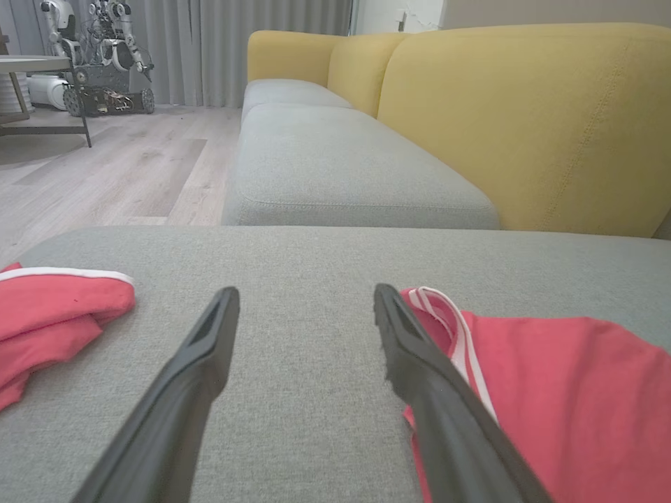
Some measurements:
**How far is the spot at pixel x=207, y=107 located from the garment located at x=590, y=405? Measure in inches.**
roughly 151.5 in

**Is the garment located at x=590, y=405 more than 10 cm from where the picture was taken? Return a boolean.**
true

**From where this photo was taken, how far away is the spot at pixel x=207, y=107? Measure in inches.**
Approximately 134.2 in.

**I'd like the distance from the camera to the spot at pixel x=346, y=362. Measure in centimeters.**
Approximately 25.2 cm.

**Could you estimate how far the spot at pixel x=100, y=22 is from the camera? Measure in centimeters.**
About 262.4 cm from the camera.

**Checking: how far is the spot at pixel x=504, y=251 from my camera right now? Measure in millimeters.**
Maybe 444 mm.

